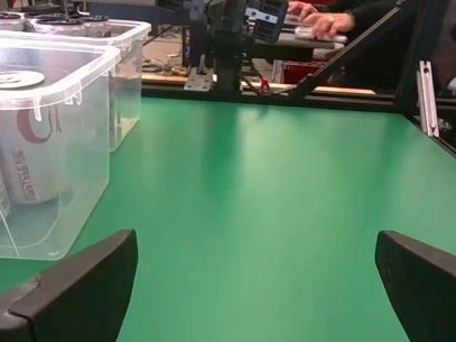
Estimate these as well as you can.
Would the hand remain short of the silver can near (x=70, y=27) following a 17cm forward move along its axis? (Y/N)
Y

I need to line up with the silver can near (x=70, y=27). How far sideways in cm?
Estimate: 19.8cm left.

